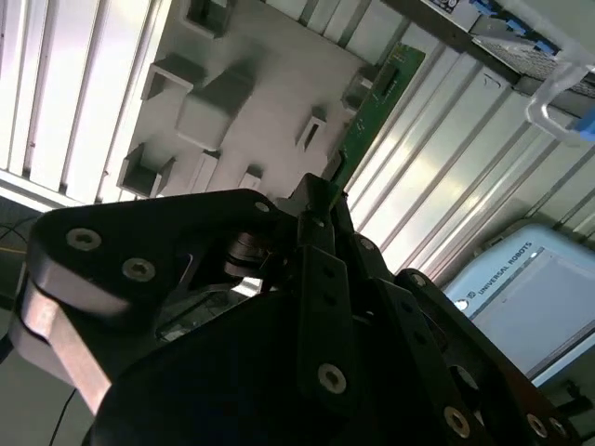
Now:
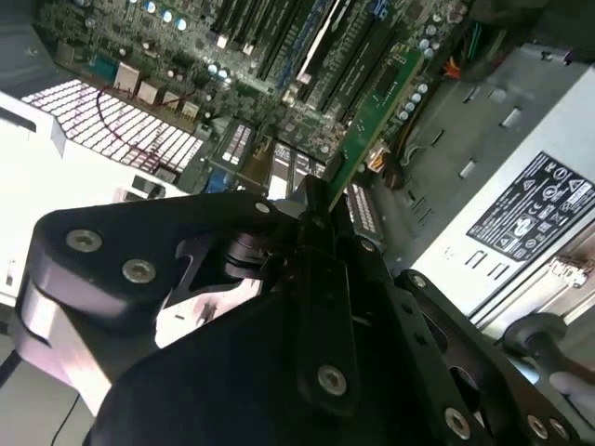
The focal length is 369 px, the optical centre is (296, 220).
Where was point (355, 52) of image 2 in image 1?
out of view
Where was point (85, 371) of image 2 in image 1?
on the gripper
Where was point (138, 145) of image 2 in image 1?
out of view
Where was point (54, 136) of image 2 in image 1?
out of view
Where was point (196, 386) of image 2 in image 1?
on the gripper
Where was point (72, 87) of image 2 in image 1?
out of view
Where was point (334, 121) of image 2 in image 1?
out of view
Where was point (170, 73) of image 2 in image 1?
out of view
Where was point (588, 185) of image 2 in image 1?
out of view
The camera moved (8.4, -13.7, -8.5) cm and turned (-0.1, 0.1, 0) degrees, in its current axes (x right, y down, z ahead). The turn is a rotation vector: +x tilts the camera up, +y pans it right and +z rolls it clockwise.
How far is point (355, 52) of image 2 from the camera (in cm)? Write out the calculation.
In image 1: out of view, so can't triangulate
Depth by eye ~ 31.1 cm
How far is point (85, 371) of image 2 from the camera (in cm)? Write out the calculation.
In image 1: it moves with the camera, so can't triangulate
Depth by eye ~ 6.6 cm
